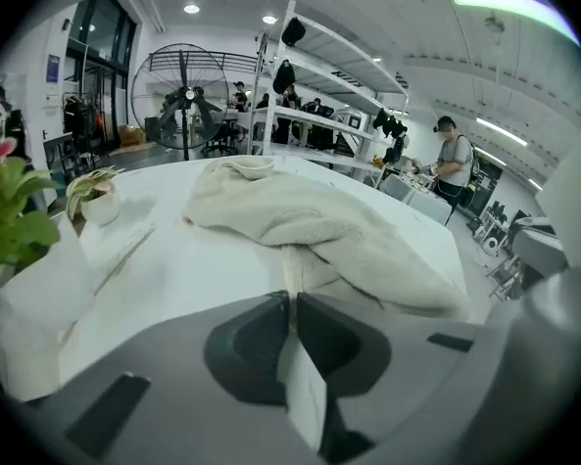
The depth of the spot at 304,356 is 86 millimetres.
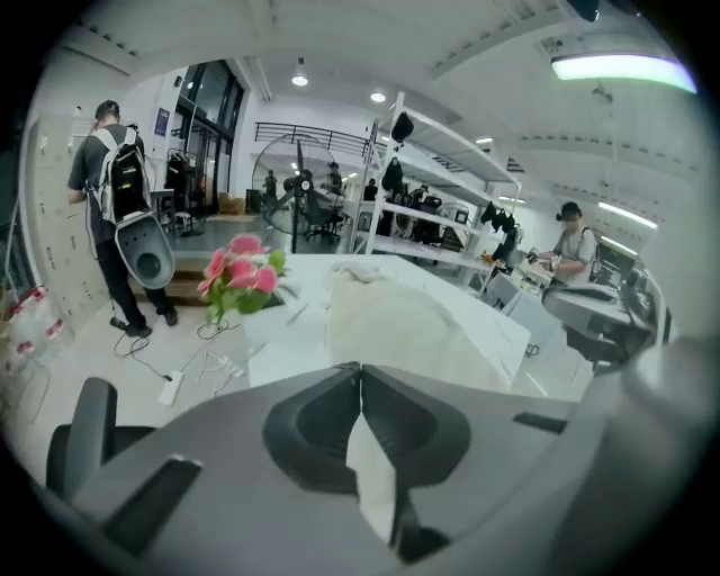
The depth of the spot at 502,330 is 388 millimetres.
